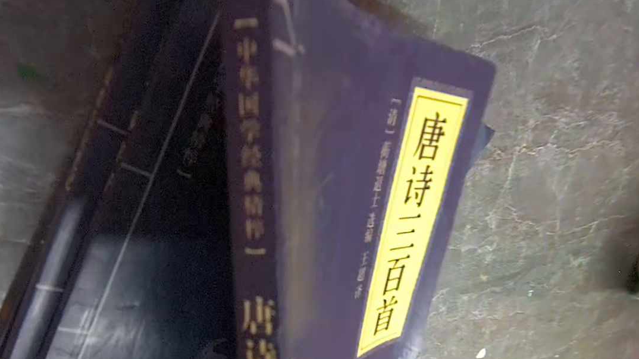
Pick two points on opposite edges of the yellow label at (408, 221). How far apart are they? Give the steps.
True span ≈ 9.2 cm
Edge pixels: (378, 346), (441, 92)
Apparent span = √((441 - 378)² + (346 - 92)²) = 262 px
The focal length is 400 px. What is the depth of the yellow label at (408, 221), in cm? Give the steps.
Distance = focal length · true span / apparent span = 400 · 9.2 / 262 = 14.0 cm
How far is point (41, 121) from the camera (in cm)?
13.3
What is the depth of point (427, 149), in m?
0.144
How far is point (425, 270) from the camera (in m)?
0.172
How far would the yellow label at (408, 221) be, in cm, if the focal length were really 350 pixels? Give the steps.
Distance = focal length · true span / apparent span = 350 · 9.2 / 262 = 12.3 cm
